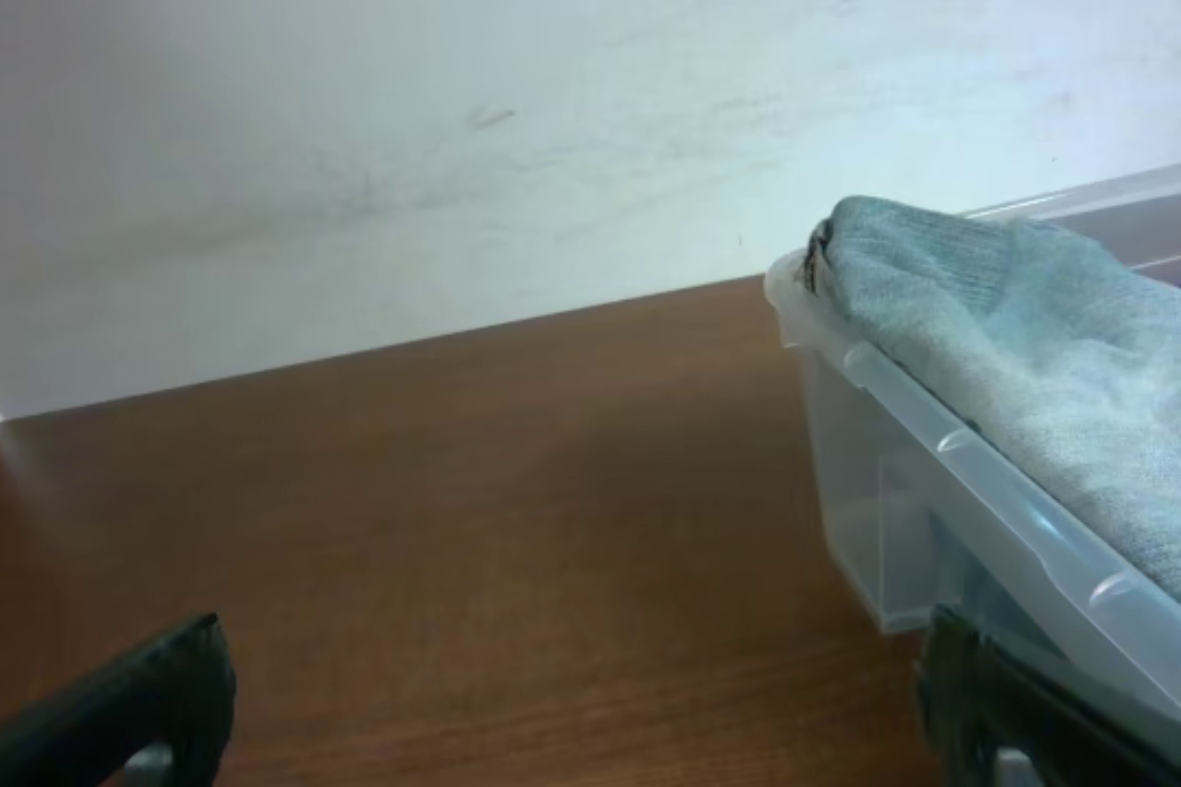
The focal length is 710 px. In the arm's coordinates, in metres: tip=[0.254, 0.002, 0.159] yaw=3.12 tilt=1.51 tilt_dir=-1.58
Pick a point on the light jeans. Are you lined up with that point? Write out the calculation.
Light jeans: at (1063, 374)
Spot straight below the gripper: below the picture
Error right in the picture ≈ 0.124 m
Error up in the picture ≈ 0.099 m
Picture right, in the arm's axes = (cos(yaw), sin(yaw)) = (cos(3.12), sin(3.12)) = (-1.000, 0.022)
Picture up, in the arm's axes = (-sin(yaw), cos(yaw)) = (-0.022, -1.000)
Move = error right · picture right + error up · picture up = 0.124 · (-1.000, 0.022) + 0.099 · (-0.022, -1.000) = (-0.126, -0.096) m
Goal = tip + move = (0.254, 0.002) + (-0.126, -0.096) = (0.128, -0.094) m
Distance to move = √((-0.126)² + (-0.096)²) = 0.158 m
Lined up (within 0.02 m)? 0.158 ≥ 0.02, so no
